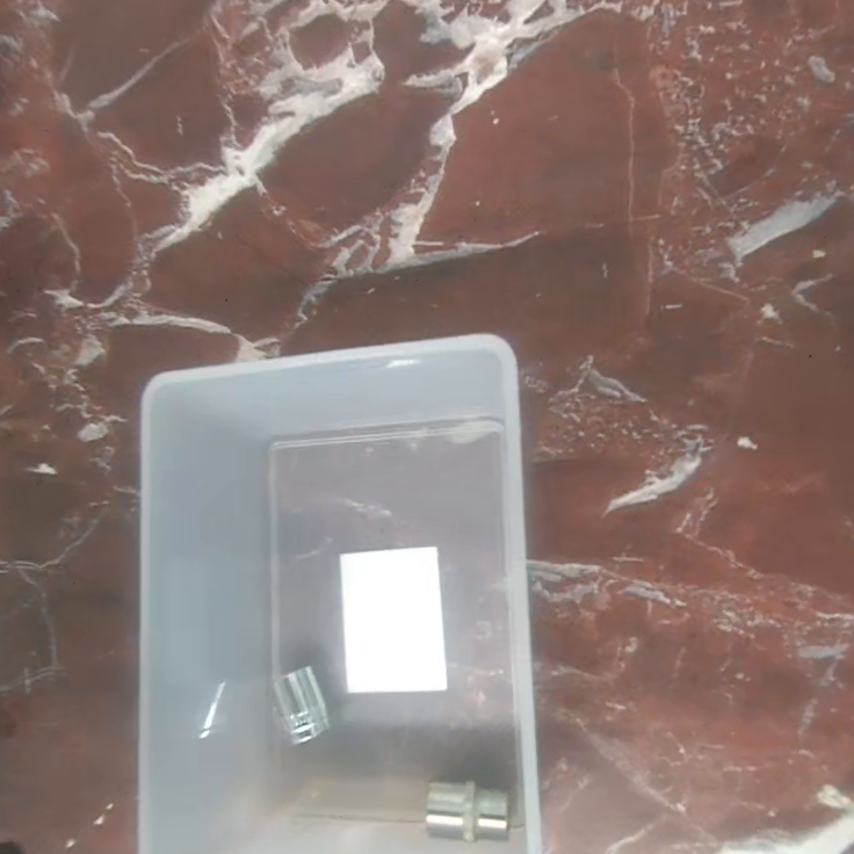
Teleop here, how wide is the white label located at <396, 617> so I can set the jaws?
Just about 1.4 inches.
